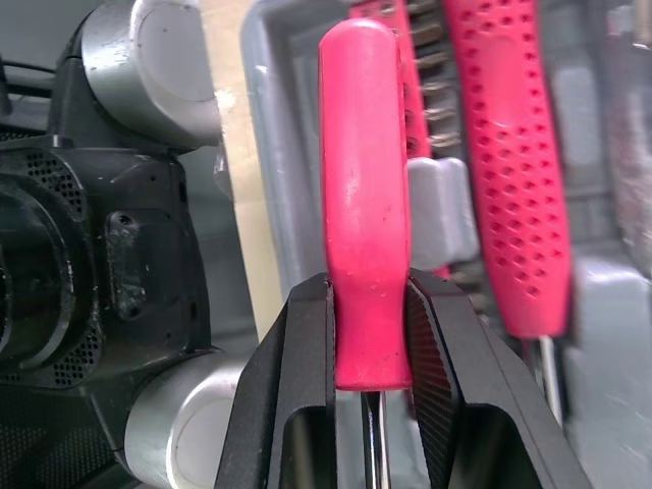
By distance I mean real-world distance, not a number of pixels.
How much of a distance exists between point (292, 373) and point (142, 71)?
248 millimetres

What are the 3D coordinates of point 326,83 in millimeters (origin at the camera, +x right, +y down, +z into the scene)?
(0, -37, 93)

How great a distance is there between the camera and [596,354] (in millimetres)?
109

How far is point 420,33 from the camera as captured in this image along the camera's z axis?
0.387ft

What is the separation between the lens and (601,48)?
10.6cm

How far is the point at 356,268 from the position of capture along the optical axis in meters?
0.088

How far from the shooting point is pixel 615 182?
0.351ft

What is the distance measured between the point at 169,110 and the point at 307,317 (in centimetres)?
23.5

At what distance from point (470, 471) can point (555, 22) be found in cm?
11.5

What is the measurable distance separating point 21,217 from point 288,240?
15.4cm

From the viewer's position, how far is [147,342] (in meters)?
0.243

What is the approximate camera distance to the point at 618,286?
4.19 inches

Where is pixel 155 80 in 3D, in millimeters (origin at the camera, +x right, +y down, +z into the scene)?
(-107, -103, 251)

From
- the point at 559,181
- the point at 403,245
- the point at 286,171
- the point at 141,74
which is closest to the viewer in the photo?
the point at 403,245

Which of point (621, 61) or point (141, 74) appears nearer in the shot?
point (621, 61)

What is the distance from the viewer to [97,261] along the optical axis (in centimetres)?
21.5

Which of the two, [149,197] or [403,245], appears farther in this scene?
[149,197]

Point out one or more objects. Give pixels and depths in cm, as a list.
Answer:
- red-handled screwdriver (362,204): 8.9 cm
- dotted grip (509,182): 11.0 cm
